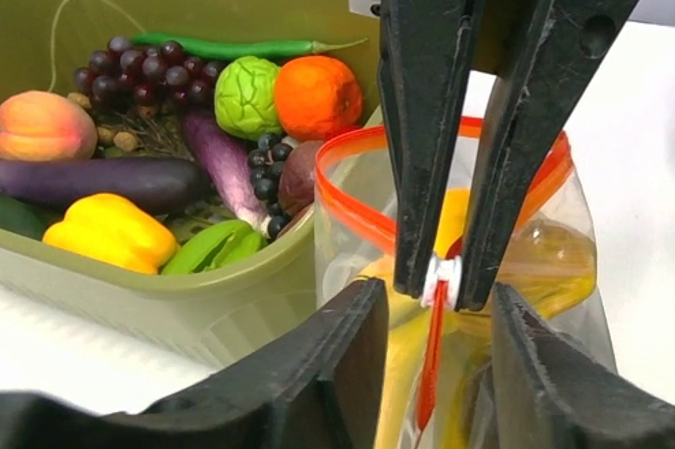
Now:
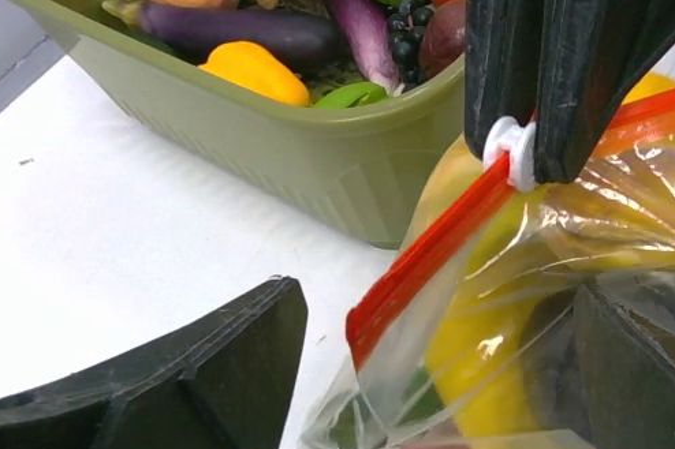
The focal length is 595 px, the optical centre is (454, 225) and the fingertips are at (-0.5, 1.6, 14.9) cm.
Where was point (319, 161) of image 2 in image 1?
[187, 318]
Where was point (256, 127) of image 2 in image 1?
[119, 294]
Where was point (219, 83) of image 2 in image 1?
[75, 259]
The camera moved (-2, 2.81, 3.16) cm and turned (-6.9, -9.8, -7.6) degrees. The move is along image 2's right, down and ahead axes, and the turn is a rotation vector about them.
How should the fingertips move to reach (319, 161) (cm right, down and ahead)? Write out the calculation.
Match in image 1: (187, 318)
Lens distortion: small
With the camera's turn undone = (187, 318) rotated by (6.9, 9.8, 7.6) degrees = (298, 215)
Parallax in y = 215 - 161 = 54 px
Pixels from centre = 215 - 225 = -10 px
Depth = (focal length * move down - pixels from centre * move ahead) / parallax = (595 * 2.81 - (-10) * 3.16) / 54 = (1671.95 - (-31.6)) / 54 = 1703.55 / 54 = 31.5 cm
Right of the camera = (x - centre x) * depth / focal length = (319 - 454) * 31.5 / 595 = -7.1 cm
Down from the camera = (y - centre y) * depth / focal length = (161 - 225) * 31.5 / 595 = -3.4 cm
Offset = (right, down, depth) - fingertips = (-7.1, -3.4, 31.5) - (-0.5, 1.6, 14.9) = (-6.6, -5.0, 16.6) cm
Would closing now pinch that exact spot? no
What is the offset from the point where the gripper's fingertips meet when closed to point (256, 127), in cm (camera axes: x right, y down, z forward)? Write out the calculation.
Match in image 1: (119, 294)
Lens distortion: small
With the camera's turn undone = (119, 294) rotated by (6.9, 9.8, 7.6) degrees = (242, 185)
Parallax in y = 185 - 127 = 58 px
Pixels from centre = 185 - 225 = -40 px
Depth = (focal length * move down - pixels from centre * move ahead) / parallax = (595 * 2.81 - (-40) * 3.16) / 58 = (1671.95 - (-126.4)) / 58 = 1798.35 / 58 = 31.0 cm
Right of the camera = (x - centre x) * depth / focal length = (256 - 454) * 31.0 / 595 = -10.3 cm
Down from the camera = (y - centre y) * depth / focal length = (127 - 225) * 31.0 / 595 = -5.1 cm
Offset = (right, down, depth) - fingertips = (-10.3, -5.1, 31.0) - (-0.5, 1.6, 14.9) = (-9.8, -6.7, 16.1) cm
Would closing now pinch that exact spot? no
